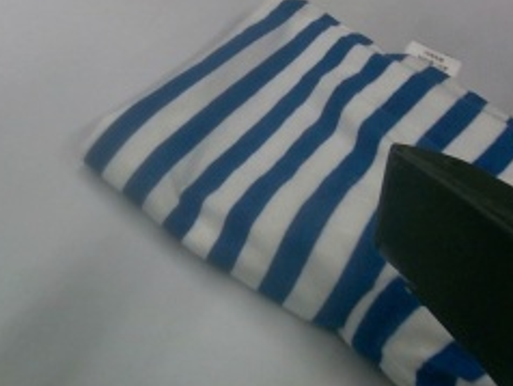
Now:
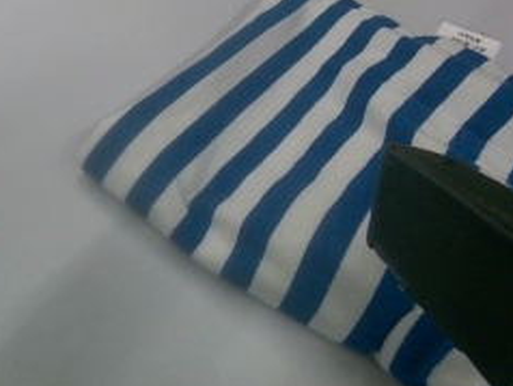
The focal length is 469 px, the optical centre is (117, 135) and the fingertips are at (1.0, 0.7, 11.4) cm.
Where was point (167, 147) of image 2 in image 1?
[162, 143]
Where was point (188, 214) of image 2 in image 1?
[179, 204]
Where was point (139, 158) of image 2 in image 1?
[136, 152]
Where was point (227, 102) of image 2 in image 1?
[217, 105]
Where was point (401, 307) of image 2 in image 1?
[364, 285]
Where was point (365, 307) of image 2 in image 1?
[333, 286]
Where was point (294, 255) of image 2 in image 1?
[272, 241]
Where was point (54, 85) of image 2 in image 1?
[57, 83]
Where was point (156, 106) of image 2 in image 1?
[152, 106]
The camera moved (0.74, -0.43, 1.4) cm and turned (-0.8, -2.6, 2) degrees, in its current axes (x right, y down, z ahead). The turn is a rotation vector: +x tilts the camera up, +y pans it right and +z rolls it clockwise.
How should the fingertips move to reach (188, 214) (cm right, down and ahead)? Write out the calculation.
In image 1: (179, 204)
Lens distortion: small
Corrected for the turn = (179, 204) rotated by (0.8, 2.6, -2) degrees = (203, 195)
Disparity in y = 195 - 214 = -19 px
Pixels from centre = 195 - 135 = 60 px
Depth = (focal length * move down - pixels from centre * move ahead) / disparity = (469 * (-0.43) - 60 * 1.4) / (-19) = (-201.67 - 84) / (-19) = -285.67 / (-19) = 15.0 cm
Right of the camera = (x - centre x) * depth / focal length = (188 - 117) * 15.0 / 469 = 2.3 cm
Down from the camera = (y - centre y) * depth / focal length = (214 - 135) * 15.0 / 469 = 2.5 cm
From the fingertips = (right, down, depth) - fingertips = (2.3, 2.5, 15.0) - (1.0, 0.7, 11.4) = (1.3, 1.8, 3.6) cm
Between the fingers? no
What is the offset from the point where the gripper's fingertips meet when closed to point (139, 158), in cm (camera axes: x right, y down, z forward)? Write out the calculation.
In image 1: (136, 152)
Lens distortion: small
Corrected for the turn = (136, 152) rotated by (0.8, 2.6, -2) degrees = (158, 144)
Disparity in x = 158 - 139 = 19 px
Pixels from centre = 158 - 117 = 41 px
Depth = (focal length * move right - pixels from centre * move ahead) / disparity = (469 * 0.74 - 41 * 1.4) / 19 = (347.06 - 57.4) / 19 = 289.66 / 19 = 15.2 cm
Right of the camera = (x - centre x) * depth / focal length = (139 - 117) * 15.2 / 469 = 0.7 cm
Down from the camera = (y - centre y) * depth / focal length = (158 - 135) * 15.2 / 469 = 0.7 cm
From the fingertips = (right, down, depth) - fingertips = (0.7, 0.7, 15.2) - (1.0, 0.7, 11.4) = (-0.3, 0.0, 3.8) cm
Between the fingers? no
